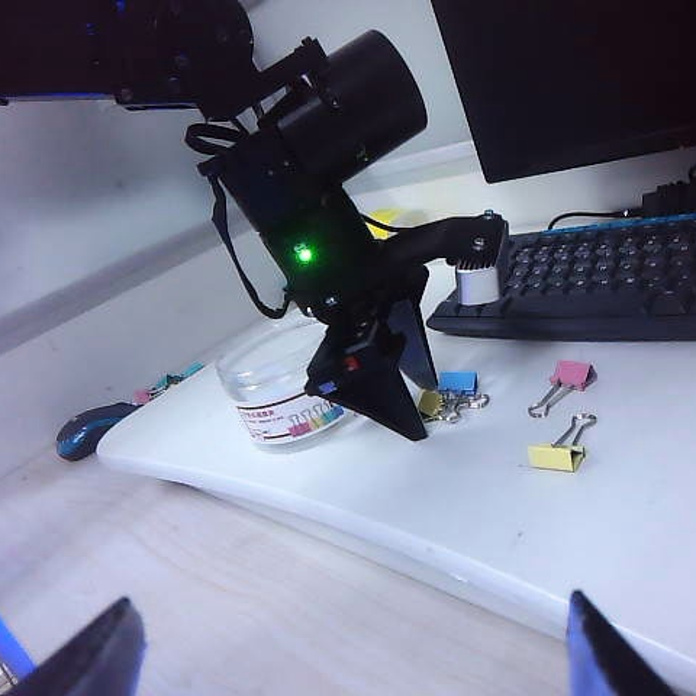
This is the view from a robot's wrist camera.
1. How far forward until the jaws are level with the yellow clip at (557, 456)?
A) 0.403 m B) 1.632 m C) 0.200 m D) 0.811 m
C
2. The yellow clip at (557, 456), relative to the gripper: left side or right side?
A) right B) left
A
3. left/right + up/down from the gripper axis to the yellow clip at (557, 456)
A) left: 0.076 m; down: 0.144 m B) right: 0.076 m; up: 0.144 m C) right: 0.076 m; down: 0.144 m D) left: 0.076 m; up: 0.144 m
C
